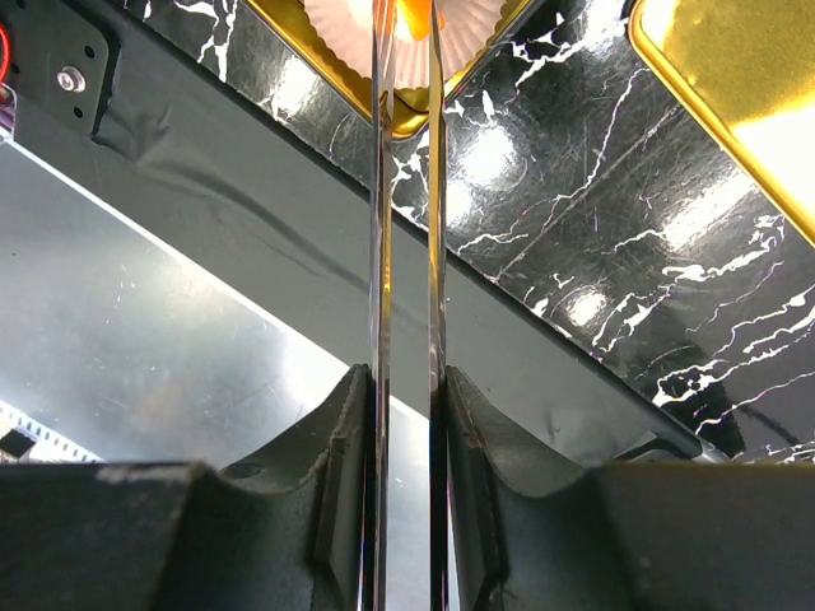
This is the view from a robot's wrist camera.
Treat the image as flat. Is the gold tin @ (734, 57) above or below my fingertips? above
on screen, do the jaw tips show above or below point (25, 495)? above
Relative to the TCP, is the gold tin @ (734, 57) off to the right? yes
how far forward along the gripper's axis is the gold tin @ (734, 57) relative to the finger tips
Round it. 5 in
